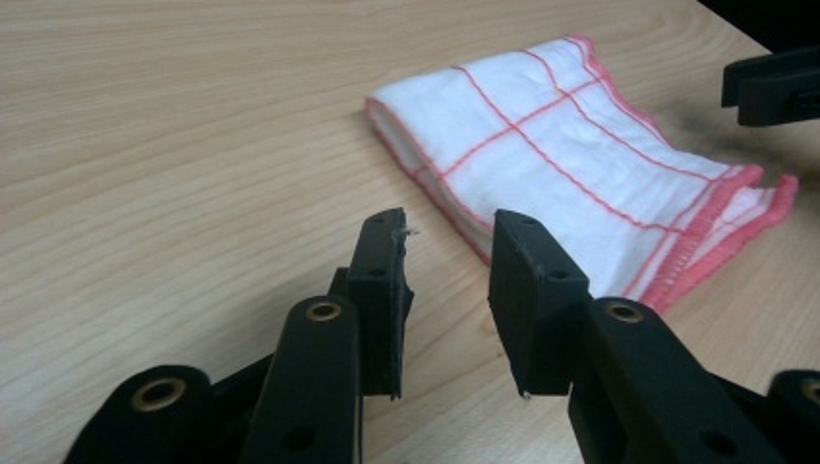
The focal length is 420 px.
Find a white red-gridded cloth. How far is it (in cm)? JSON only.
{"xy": [513, 130], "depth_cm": 18.0}
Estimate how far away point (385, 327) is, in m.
0.076
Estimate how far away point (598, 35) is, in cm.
30.3
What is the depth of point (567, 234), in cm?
15.0
